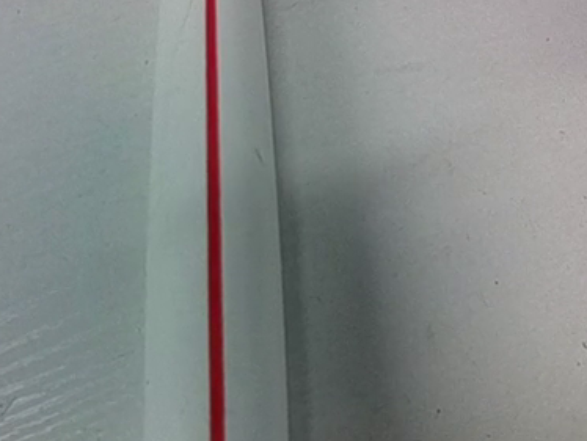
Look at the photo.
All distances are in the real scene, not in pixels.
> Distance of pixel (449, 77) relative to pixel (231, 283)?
Straight line: 9 centimetres.
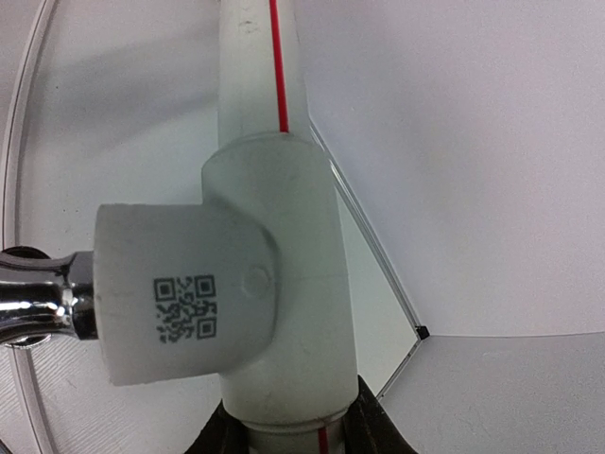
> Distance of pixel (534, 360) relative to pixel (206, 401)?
Straight line: 57 centimetres.
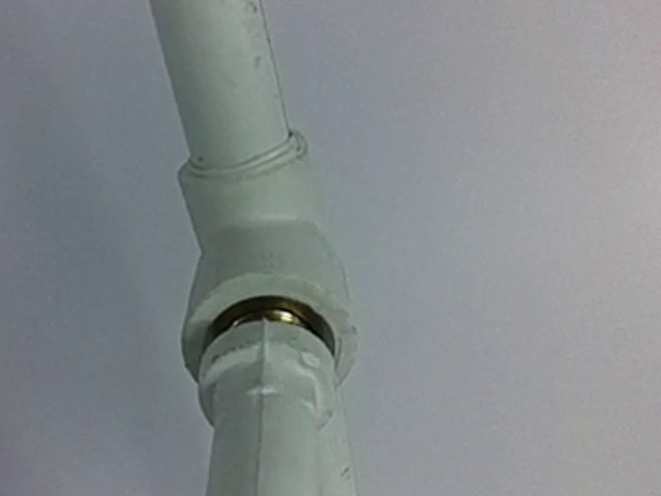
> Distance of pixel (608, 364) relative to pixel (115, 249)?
Straight line: 50 centimetres.
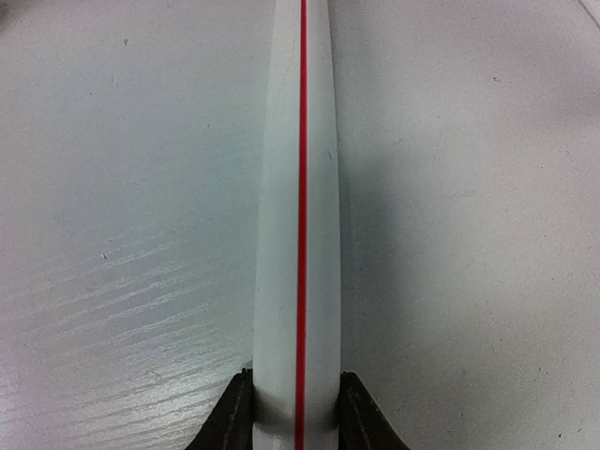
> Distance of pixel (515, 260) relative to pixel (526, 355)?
Straight line: 4 centimetres.
